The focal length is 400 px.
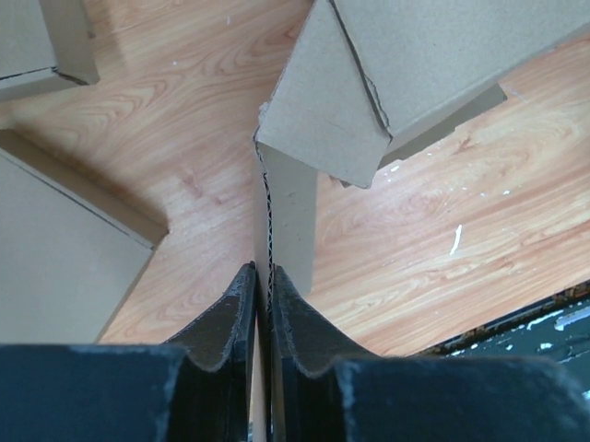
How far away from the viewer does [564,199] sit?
1.478ft

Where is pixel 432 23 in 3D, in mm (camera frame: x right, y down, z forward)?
(51, -74, 152)

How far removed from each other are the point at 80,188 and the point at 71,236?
0.05 m

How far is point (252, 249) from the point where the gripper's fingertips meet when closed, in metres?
0.28

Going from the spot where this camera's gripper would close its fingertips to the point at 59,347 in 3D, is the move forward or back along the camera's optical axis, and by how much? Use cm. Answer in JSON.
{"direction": "back", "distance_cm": 11.6}

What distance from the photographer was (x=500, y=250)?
455mm

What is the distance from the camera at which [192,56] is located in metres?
0.38

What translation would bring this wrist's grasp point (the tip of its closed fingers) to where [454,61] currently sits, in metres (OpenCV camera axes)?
(0.074, -0.081, 0.009)

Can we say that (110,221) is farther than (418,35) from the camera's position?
Yes

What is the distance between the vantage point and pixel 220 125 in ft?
1.29

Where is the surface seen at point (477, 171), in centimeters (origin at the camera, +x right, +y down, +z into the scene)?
(19.0, -5.2, 43.2)

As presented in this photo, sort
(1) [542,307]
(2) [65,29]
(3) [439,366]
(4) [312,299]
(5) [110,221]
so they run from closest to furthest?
1. (3) [439,366]
2. (2) [65,29]
3. (5) [110,221]
4. (4) [312,299]
5. (1) [542,307]

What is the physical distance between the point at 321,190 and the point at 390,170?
0.07m

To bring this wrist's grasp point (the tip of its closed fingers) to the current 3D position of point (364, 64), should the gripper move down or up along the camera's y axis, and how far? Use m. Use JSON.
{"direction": "up", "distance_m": 0.078}

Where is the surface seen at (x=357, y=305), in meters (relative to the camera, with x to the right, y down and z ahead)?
(0.069, 0.095, 0.452)

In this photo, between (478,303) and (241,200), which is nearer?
(241,200)

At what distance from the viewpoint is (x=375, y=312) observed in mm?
456

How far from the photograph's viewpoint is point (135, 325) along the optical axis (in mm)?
428

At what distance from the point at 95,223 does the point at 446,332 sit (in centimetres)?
39.6

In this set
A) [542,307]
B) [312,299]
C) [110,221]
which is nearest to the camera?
[110,221]

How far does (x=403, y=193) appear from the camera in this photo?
0.43m

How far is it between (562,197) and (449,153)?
13.9 centimetres

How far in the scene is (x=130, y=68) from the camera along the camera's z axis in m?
0.37

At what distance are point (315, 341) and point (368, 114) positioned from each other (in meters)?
0.10

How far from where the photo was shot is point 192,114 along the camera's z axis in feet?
1.27

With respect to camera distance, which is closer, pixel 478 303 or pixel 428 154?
pixel 428 154

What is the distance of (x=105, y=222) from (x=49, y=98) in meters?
0.14
